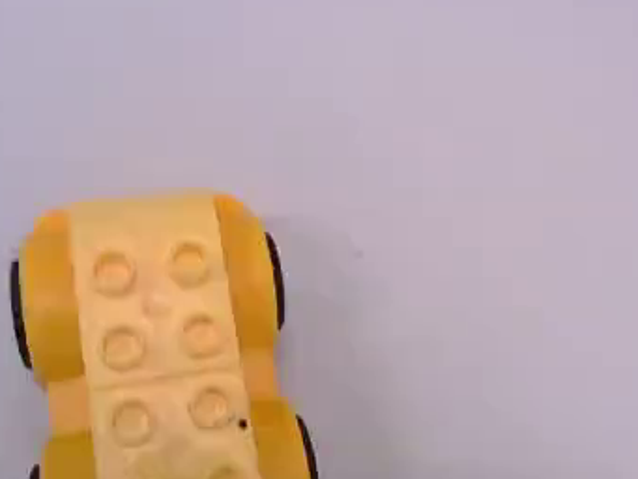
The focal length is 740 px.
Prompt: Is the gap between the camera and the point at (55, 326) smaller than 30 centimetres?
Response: Yes

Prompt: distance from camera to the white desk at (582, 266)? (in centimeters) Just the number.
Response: 23

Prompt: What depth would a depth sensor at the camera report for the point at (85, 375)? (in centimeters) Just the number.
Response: 17

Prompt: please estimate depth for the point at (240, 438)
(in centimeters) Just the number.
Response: 15

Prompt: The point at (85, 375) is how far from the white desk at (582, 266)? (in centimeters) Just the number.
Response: 15

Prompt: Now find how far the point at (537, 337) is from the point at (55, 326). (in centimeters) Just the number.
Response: 14

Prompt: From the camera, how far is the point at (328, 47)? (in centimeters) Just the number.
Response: 24

